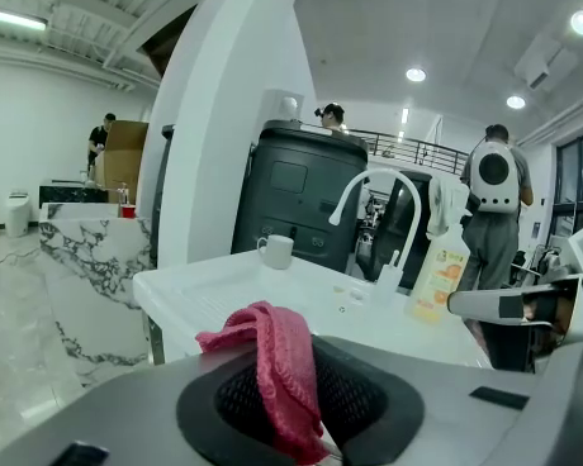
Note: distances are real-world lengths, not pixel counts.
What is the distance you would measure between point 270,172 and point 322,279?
1.745 ft

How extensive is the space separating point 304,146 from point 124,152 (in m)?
1.48

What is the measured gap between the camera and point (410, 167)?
5047 mm

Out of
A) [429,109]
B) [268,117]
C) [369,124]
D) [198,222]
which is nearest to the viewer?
[198,222]

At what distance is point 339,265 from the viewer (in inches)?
34.62

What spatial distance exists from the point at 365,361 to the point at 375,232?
1.08 metres

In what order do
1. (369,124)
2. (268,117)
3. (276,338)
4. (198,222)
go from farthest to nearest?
(369,124) → (268,117) → (198,222) → (276,338)

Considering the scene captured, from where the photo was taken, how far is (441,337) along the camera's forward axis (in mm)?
350

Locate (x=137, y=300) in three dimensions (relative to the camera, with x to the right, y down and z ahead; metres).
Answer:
(-0.301, 0.128, 0.302)

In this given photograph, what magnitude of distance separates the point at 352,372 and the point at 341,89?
6849mm

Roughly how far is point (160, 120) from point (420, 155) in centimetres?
641.1

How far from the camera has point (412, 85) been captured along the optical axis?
404.4 centimetres

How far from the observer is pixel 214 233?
0.76m

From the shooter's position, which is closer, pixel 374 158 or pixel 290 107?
pixel 290 107

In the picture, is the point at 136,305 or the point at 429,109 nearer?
the point at 136,305

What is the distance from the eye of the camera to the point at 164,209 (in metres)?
0.71

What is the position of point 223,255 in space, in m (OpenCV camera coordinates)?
(-0.305, 0.098, 0.833)

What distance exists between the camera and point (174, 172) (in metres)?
0.67

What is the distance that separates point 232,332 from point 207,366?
0.096 ft

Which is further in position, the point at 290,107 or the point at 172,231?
the point at 290,107

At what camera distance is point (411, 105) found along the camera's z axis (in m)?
4.55

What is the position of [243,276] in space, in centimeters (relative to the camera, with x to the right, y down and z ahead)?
(-13.7, 12.6, 53.5)

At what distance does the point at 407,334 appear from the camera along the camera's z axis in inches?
14.89
